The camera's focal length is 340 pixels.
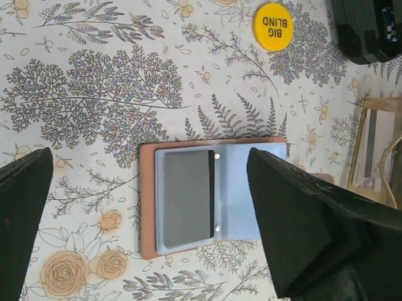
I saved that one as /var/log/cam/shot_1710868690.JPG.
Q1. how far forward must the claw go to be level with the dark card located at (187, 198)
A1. 6.1 cm ahead.

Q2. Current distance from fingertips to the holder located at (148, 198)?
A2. About 16.4 cm.

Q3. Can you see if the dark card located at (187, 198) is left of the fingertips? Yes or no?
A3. no

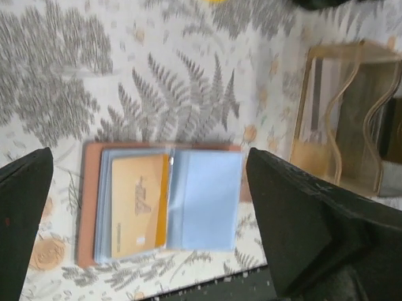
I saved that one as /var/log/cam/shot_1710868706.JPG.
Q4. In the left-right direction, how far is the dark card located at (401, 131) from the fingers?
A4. It comes to 31.6 cm right.

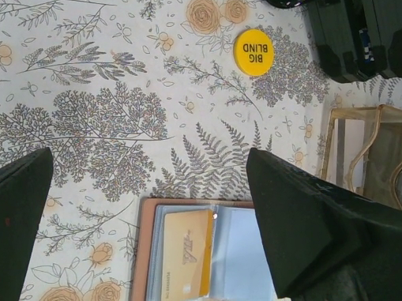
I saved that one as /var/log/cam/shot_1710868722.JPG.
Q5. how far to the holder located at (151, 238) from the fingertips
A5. Distance is 19.0 cm.

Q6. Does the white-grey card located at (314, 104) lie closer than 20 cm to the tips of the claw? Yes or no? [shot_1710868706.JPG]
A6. no

